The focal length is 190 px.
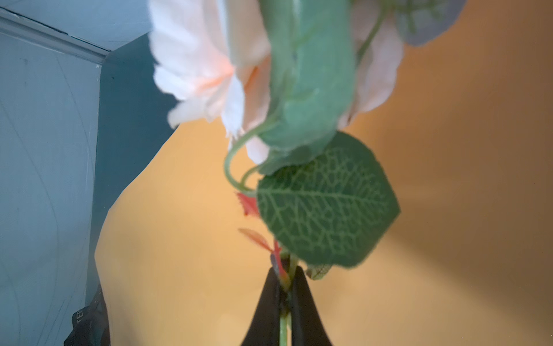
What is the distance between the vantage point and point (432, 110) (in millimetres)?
99

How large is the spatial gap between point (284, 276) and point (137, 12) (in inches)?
15.51

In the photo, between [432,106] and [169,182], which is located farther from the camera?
[169,182]

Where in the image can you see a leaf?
[326, 203]

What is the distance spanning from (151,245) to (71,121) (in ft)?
1.326

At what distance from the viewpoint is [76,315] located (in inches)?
16.66

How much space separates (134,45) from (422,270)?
1.641ft

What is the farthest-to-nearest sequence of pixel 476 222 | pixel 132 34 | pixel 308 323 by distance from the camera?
1. pixel 132 34
2. pixel 476 222
3. pixel 308 323

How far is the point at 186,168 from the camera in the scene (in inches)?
8.60

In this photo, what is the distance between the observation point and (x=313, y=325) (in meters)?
0.061

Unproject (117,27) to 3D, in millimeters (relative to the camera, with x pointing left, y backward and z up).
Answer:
(286, -337, 229)

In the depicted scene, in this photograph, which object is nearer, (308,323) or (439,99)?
(308,323)

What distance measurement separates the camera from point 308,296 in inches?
2.87

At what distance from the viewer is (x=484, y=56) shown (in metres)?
0.088

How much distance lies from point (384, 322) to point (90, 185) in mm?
649

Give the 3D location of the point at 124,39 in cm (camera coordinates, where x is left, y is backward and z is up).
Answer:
(30.1, -37.0, 23.0)

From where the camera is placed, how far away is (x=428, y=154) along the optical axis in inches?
3.93

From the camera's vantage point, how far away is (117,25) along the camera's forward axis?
13.03 inches
